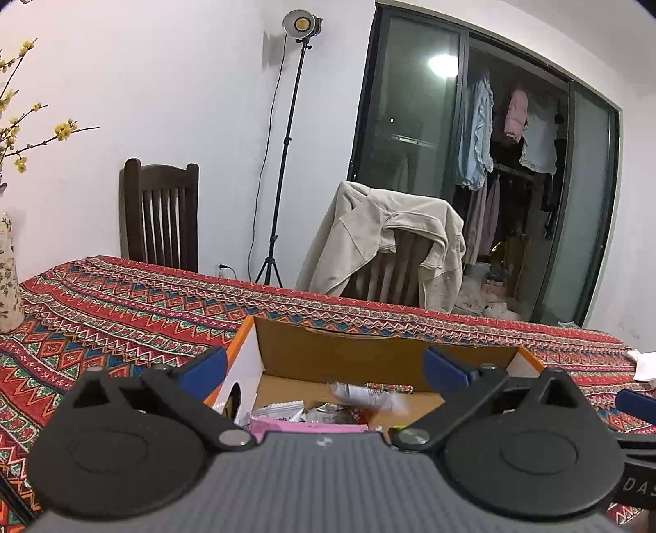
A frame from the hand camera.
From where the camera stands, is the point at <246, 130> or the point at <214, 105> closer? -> point at <214, 105>
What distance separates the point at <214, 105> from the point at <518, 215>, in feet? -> 11.8
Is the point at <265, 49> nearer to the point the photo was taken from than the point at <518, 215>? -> yes
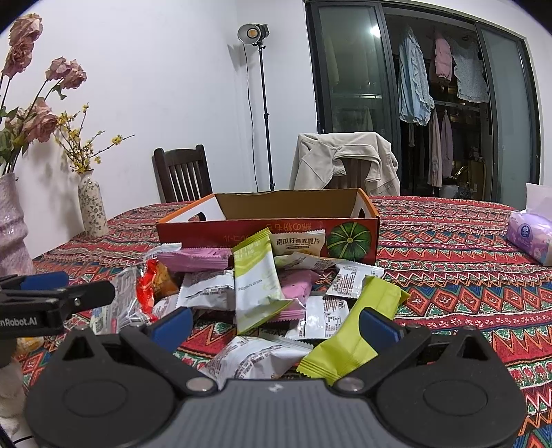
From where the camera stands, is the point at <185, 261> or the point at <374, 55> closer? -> point at <185, 261>
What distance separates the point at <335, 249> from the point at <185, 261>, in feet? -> 0.6
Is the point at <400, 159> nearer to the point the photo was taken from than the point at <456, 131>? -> yes
